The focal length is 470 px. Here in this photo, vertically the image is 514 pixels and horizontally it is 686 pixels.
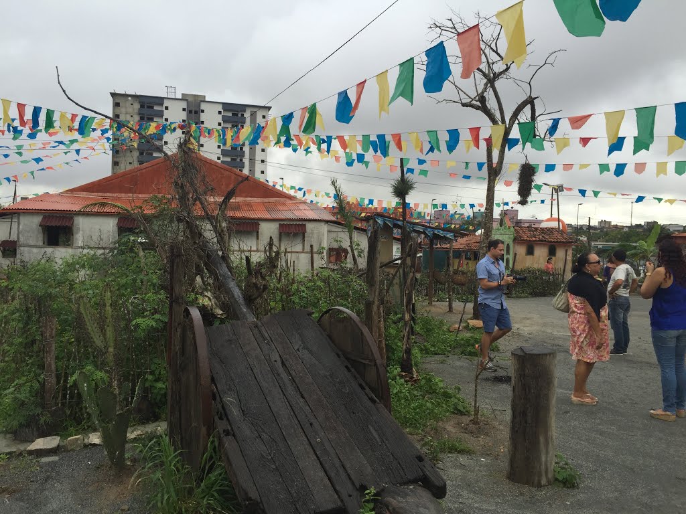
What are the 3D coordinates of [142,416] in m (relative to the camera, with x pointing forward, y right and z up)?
(4.73, -2.00, -1.59)

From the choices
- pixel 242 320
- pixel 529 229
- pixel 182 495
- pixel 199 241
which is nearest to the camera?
pixel 182 495

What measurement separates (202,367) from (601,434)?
3.62 meters

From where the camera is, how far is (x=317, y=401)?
3111mm

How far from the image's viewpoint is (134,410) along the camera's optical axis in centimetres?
467

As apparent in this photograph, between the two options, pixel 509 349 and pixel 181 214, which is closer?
pixel 181 214

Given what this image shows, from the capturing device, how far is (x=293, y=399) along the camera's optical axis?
310cm

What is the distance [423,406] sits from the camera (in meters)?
4.82

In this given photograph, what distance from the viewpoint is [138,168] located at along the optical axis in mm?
20859

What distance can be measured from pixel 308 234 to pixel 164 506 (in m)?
18.7

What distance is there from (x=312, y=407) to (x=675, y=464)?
2.89 m

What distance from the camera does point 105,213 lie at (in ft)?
64.1

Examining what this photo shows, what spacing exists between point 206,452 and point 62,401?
280 centimetres

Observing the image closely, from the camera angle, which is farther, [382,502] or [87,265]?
[87,265]

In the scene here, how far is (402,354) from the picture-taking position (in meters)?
5.84

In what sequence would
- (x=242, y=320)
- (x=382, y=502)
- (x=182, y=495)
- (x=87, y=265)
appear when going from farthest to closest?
(x=87, y=265), (x=242, y=320), (x=182, y=495), (x=382, y=502)

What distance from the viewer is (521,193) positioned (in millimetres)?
15266

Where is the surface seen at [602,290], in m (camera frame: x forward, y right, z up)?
(4.90, 2.68, -0.35)

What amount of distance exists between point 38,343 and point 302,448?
148 inches

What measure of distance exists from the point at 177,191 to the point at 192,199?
8.1 inches

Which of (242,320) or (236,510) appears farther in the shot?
(242,320)

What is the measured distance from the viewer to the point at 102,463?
3980 mm

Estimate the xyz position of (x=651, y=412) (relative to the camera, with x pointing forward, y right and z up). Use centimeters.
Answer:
(470, 306, -154)
